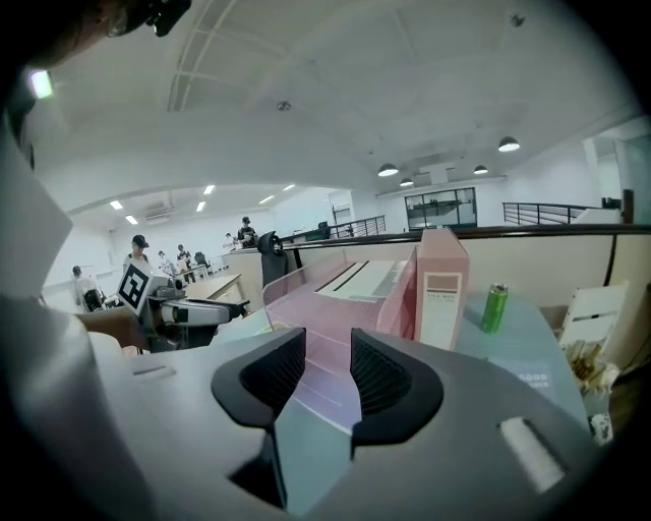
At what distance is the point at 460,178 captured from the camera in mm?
4421

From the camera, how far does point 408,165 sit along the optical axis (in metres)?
5.038

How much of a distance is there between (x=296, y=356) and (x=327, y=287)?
26.0cm

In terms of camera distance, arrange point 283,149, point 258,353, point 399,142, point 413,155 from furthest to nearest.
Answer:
1. point 413,155
2. point 399,142
3. point 283,149
4. point 258,353

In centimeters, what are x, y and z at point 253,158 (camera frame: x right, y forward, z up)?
(-137.5, 243.3, 179.8)

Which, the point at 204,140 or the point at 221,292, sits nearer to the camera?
the point at 221,292

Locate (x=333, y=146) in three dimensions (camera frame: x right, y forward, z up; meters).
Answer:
(0.164, 3.708, 2.982)

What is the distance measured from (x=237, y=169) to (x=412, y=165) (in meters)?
5.934

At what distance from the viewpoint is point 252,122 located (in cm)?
213.7

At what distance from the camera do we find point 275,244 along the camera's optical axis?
1.050 meters

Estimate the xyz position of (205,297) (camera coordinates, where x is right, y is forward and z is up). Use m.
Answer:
(-1.053, 1.101, -0.379)

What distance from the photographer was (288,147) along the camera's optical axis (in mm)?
2839

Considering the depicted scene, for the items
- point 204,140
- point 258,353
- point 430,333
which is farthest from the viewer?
point 204,140

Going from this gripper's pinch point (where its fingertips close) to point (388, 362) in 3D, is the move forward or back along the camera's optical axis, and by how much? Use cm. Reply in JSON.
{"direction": "back", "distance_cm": 4.4}

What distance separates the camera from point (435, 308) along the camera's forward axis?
0.157 m

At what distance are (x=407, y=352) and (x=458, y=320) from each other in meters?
0.147

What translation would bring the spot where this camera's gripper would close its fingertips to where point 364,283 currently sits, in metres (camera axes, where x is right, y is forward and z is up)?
(0.090, 0.223, -0.012)

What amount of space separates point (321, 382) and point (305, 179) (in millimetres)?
3829

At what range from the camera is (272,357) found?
2.63 inches

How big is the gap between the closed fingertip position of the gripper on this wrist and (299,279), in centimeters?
25.5

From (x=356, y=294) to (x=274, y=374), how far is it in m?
0.239

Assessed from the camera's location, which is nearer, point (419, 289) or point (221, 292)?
point (419, 289)

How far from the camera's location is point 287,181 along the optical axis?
3.158m

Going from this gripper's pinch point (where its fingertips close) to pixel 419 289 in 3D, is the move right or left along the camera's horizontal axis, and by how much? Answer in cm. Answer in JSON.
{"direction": "right", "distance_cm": 11.9}

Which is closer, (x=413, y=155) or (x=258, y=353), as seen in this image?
(x=258, y=353)

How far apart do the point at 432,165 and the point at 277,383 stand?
702.6 cm

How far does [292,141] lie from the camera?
2.851 metres
